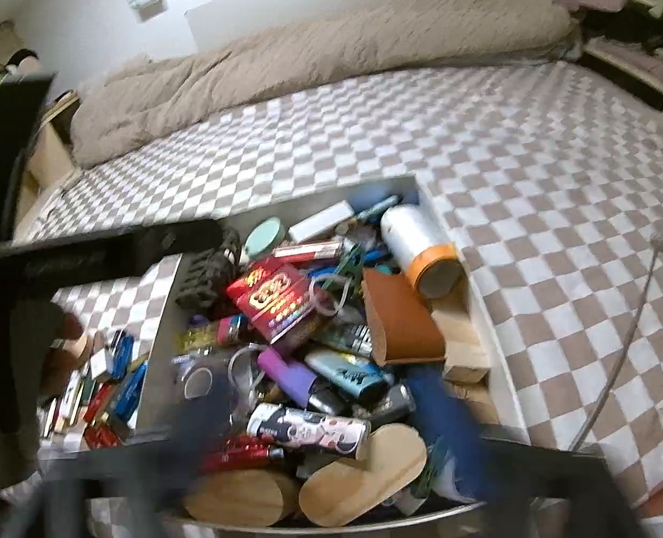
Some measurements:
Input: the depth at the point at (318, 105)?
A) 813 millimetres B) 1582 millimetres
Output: A
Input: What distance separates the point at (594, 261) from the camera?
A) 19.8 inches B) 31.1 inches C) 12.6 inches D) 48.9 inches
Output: C
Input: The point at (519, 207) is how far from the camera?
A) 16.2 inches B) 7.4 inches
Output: A
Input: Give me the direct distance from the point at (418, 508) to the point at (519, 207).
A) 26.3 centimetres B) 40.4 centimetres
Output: B
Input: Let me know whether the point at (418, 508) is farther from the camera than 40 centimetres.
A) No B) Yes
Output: A
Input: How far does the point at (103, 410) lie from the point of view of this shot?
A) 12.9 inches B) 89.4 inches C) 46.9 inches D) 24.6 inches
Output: A
